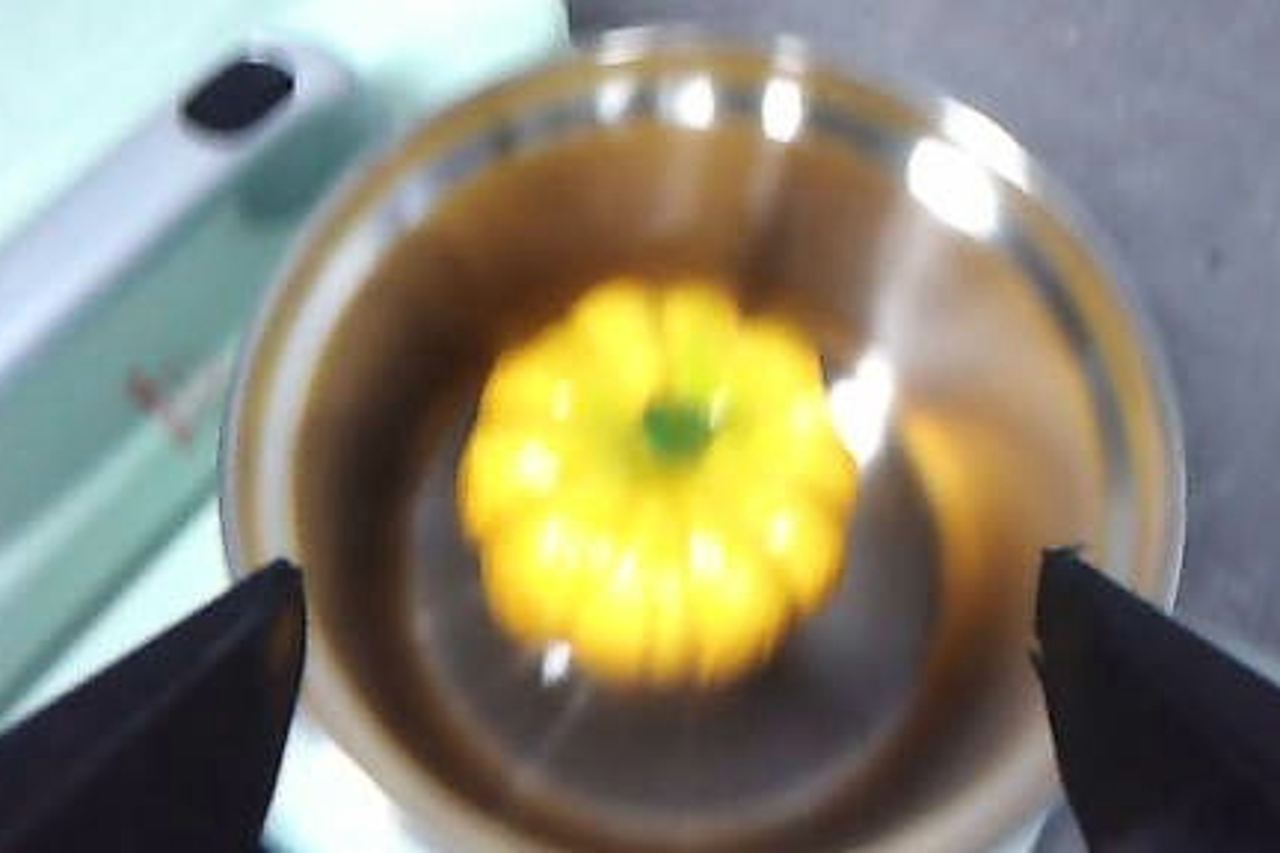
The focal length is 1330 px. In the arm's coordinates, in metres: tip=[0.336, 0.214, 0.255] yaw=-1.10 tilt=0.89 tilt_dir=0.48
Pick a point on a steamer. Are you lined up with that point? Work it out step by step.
Steamer: at (703, 581)
Spot straight below the gripper: (669, 829)
Error right in the image ≈ 0.006 m
Error up in the image ≈ 0.038 m
Image right, in the arm's axes = (cos(yaw), sin(yaw)) = (cos(-1.10), sin(-1.10)) = (0.454, -0.891)
Image up, in the arm's axes = (-sin(yaw), cos(yaw)) = (0.891, 0.454)
Move = error right * image right + error up * image up = 0.006 * (0.454, -0.891) + 0.038 * (0.891, 0.454) = (0.037, 0.012) m
Target = tip + move = (0.336, 0.214) + (0.037, 0.012) = (0.373, 0.226) m
Length of the move = sqrt(0.037^2 + 0.012^2) = 0.039 m
Lined up (within 0.02 m)? 0.039 >= 0.02, so no
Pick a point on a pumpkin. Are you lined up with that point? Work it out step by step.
Pumpkin: at (662, 478)
Spot straight below the gripper: (669, 829)
Error right in the image ≈ -0.002 m
Error up in the image ≈ 0.057 m
Image right, in the arm's axes = (cos(yaw), sin(yaw)) = (cos(-1.10), sin(-1.10)) = (0.454, -0.891)
Image up, in the arm's axes = (-sin(yaw), cos(yaw)) = (0.891, 0.454)
Move = error right * image right + error up * image up = -0.002 * (0.454, -0.891) + 0.057 * (0.891, 0.454) = (0.050, 0.028) m
Target = tip + move = (0.336, 0.214) + (0.050, 0.028) = (0.386, 0.242) m
Length of the move = sqrt(0.050^2 + 0.028^2) = 0.057 m
Lined up (within 0.02 m)? 0.057 >= 0.02, so no
